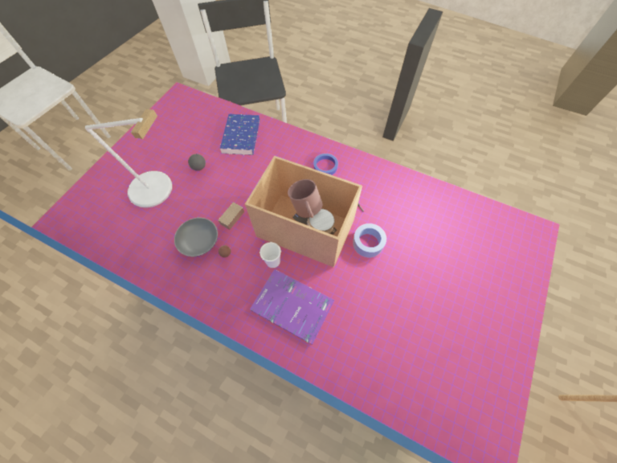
Compared with the mug @ (306, 203), the spot at pixel (229, 125) is farther from the lens by 427 millimetres.
Measured from the camera, the spot at pixel (271, 257) is 1108 millimetres away.
Along the camera's viewing axis, the spot at pixel (275, 186) is 1136 millimetres out.
The book @ (292, 306) appears at a camera distance of 1019 millimetres.
Straight-line distance, the book @ (292, 306) to the mug @ (306, 203): 336 millimetres.
Seen from the camera, the spot at pixel (377, 182) lies at a depth of 1255 millimetres.
